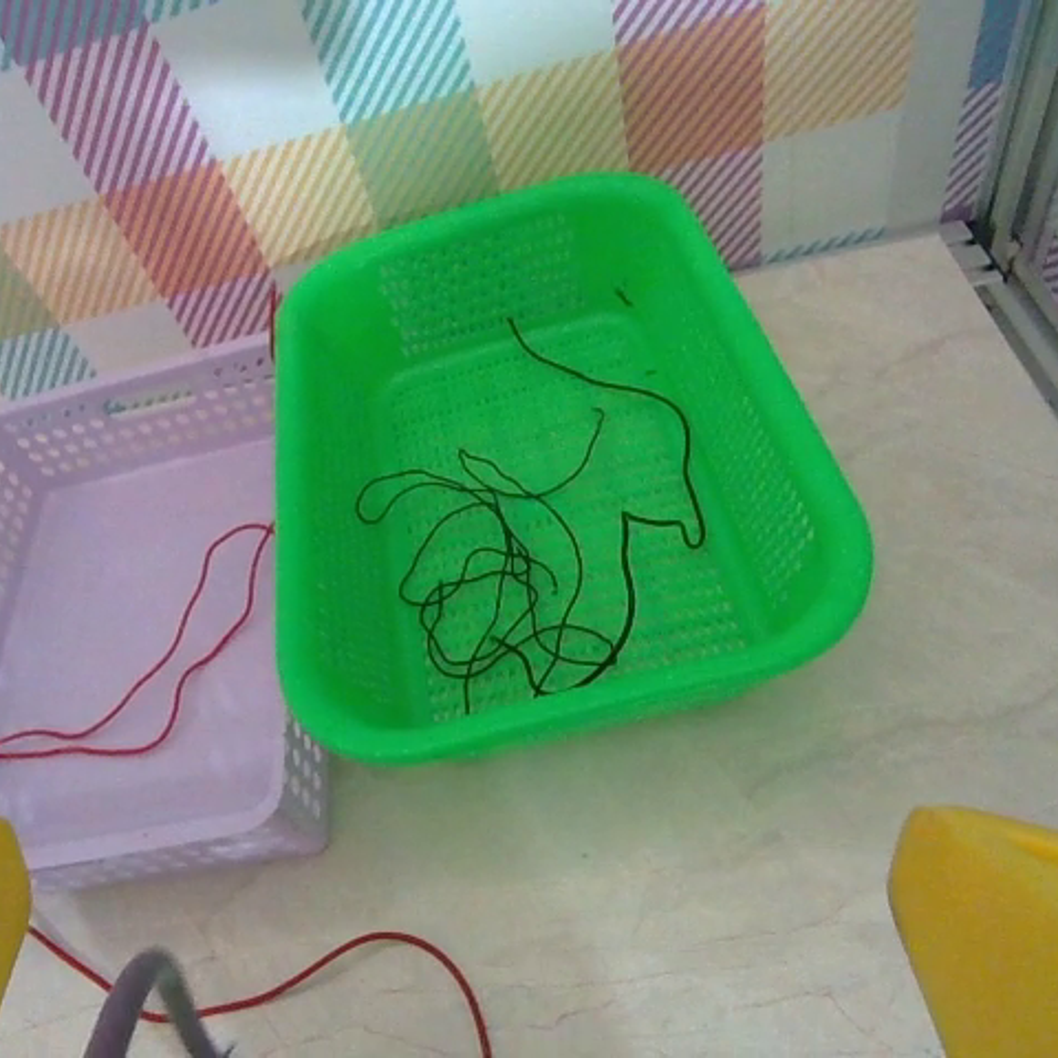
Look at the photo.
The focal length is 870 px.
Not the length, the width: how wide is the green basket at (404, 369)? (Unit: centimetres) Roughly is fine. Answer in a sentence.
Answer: The real-world width of the green basket at (404, 369) is close to 26 centimetres.
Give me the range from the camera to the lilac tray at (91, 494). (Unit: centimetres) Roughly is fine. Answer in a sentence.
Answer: From the viewpoint of this photo, the lilac tray at (91, 494) is 65 centimetres away.
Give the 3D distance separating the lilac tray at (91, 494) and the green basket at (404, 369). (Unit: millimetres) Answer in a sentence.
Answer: As the crow flies, the lilac tray at (91, 494) to the green basket at (404, 369) is 254 millimetres.
